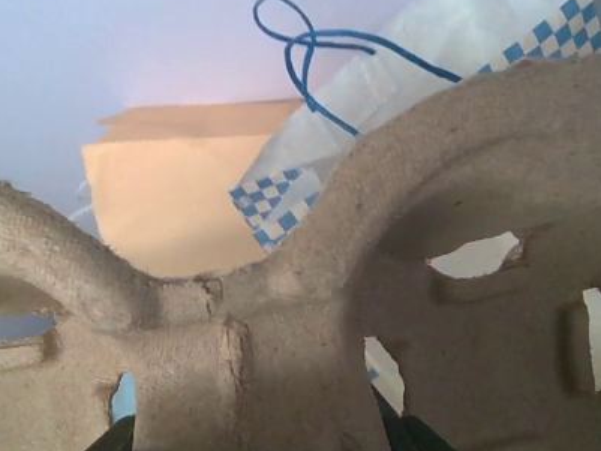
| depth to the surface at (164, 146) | 57.8 cm |
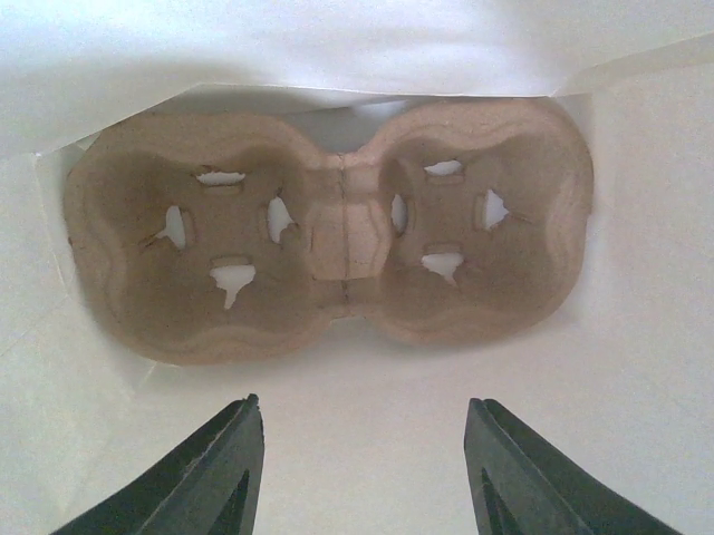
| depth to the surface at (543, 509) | 5.8 cm |
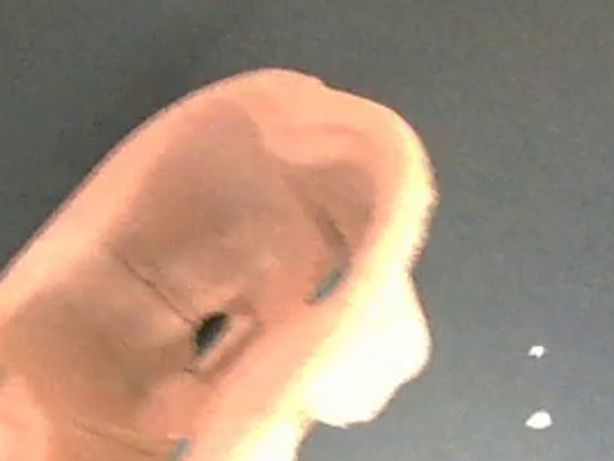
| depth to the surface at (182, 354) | 21.7 cm |
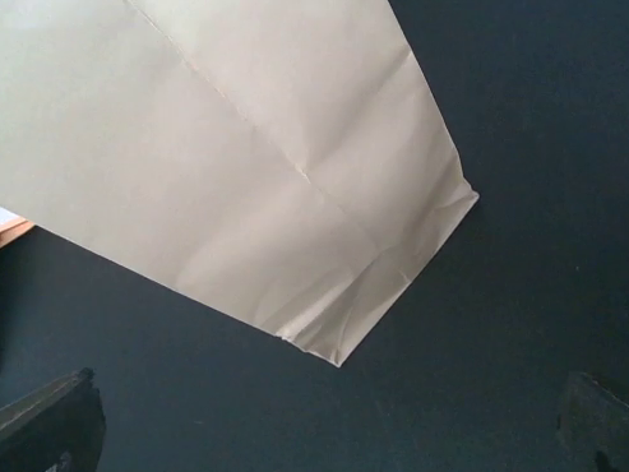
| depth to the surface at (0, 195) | 11.3 cm |
